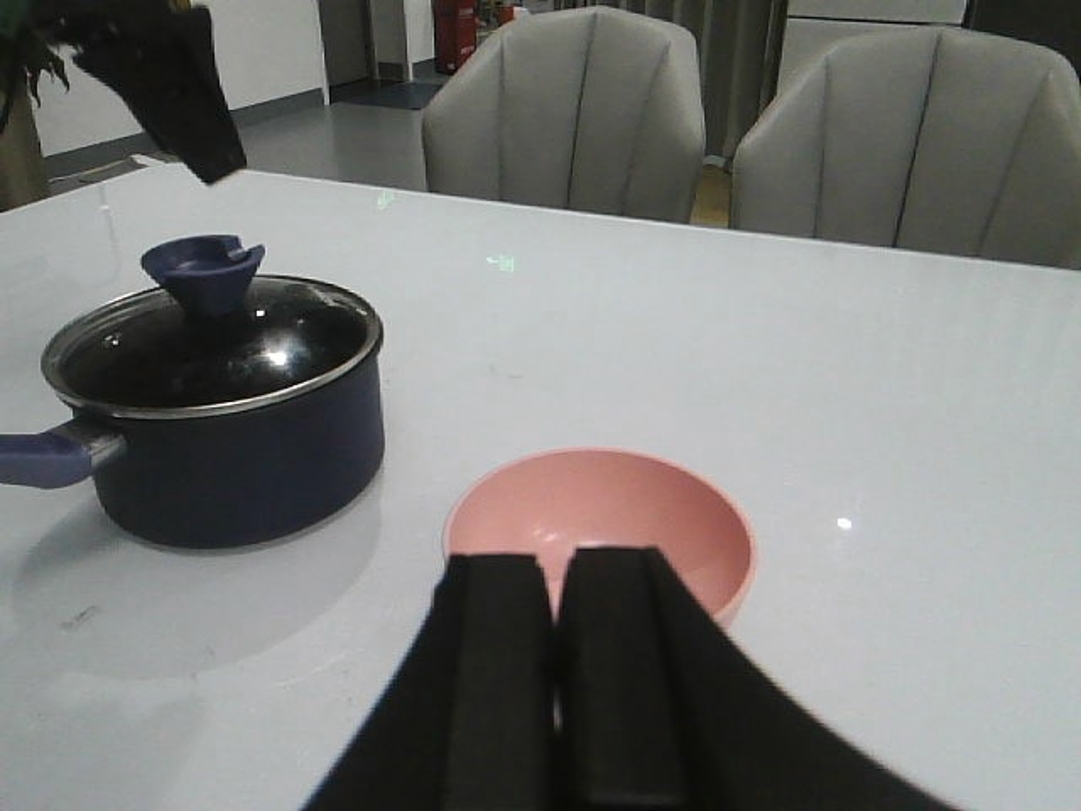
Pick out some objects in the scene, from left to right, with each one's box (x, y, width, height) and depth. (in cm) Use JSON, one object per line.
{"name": "dark blue pot", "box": [93, 357, 292, 190], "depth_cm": 42.0}
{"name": "gray chair", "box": [422, 7, 282, 214], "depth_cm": 137.8}
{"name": "pink bowl", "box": [444, 448, 313, 179], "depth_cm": 41.2}
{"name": "gray chair", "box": [731, 27, 350, 242], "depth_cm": 119.0}

